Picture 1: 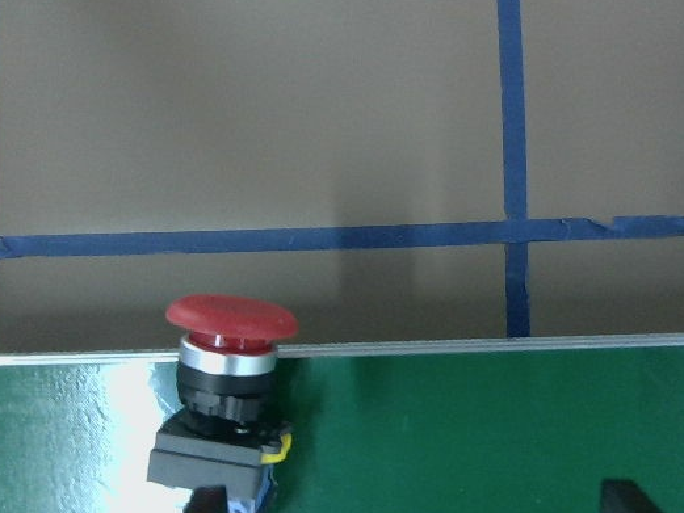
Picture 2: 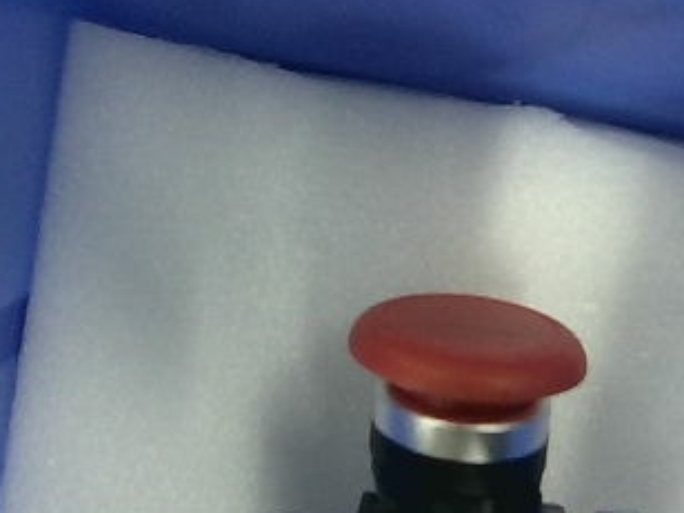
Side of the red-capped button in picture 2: right.
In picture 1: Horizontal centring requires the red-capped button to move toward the right.
